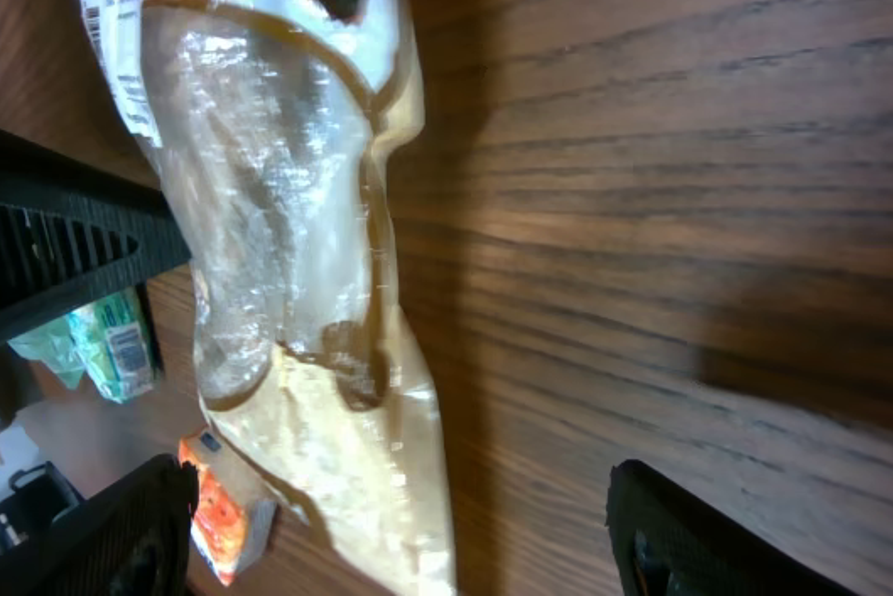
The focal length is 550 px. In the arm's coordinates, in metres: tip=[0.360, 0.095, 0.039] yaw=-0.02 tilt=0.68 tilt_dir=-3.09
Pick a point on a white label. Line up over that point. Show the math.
White label: at (103, 24)
Where the gripper would land: (543, 364)
Gap right in the image: about -0.106 m
Gap up in the image: about 0.071 m
Image right, in the arm's axes = (cos(yaw), sin(yaw)) = (cos(-0.02), sin(-0.02)) = (1.000, -0.020)
Image up, in the arm's axes = (-sin(yaw), cos(yaw)) = (0.020, 1.000)
Move = gap right * image right + gap up * image up = -0.106 * (1.000, -0.020) + 0.071 * (0.020, 1.000) = (-0.105, 0.073) m
Goal = tip + move = (0.360, 0.095) + (-0.105, 0.073) = (0.255, 0.168) m
Distance to move = sqrt((-0.105)^2 + 0.073^2) = 0.128 m
Lined up already (within 0.02 m)? 0.128 >= 0.02, so no
